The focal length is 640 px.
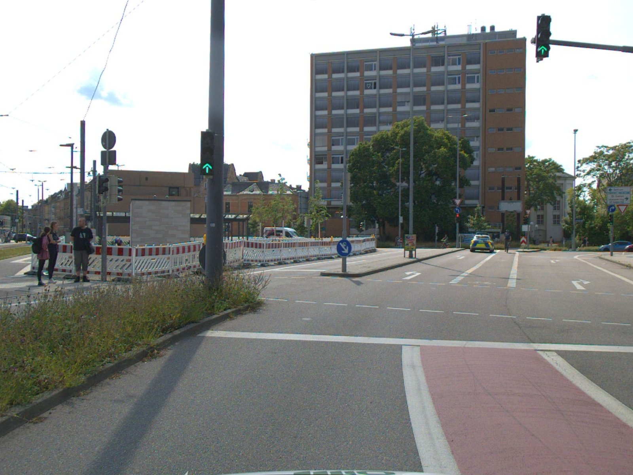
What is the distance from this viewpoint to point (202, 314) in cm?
981

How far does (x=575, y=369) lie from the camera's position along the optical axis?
7.60 metres

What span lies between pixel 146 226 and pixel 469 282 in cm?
1587

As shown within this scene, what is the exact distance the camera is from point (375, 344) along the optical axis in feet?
29.0

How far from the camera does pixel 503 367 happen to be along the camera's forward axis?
7.63 meters

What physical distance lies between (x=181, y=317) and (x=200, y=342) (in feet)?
1.91

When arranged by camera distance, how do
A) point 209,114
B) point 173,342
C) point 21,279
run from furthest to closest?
point 21,279 > point 209,114 > point 173,342

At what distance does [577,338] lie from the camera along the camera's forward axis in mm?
10002

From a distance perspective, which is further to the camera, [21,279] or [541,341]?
[21,279]

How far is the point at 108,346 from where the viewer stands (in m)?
6.60

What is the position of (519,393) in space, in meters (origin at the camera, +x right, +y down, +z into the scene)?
(2.01, 1.47, 6.36)

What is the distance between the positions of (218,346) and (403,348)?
246 centimetres

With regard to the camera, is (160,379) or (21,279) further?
(21,279)

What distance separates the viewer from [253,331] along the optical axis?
31.6 ft

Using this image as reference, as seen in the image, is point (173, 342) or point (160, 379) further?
point (173, 342)

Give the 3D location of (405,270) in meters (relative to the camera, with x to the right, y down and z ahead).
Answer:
(3.61, 1.26, 25.92)

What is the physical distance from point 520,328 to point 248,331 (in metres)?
4.69

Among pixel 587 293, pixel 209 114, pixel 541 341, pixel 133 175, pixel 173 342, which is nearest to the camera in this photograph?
pixel 173 342

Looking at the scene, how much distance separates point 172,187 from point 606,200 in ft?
137

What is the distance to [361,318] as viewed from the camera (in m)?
11.4

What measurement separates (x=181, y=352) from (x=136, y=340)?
0.61 m

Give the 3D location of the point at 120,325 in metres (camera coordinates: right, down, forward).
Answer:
(-2.38, 1.02, 7.76)

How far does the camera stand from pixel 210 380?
6556mm
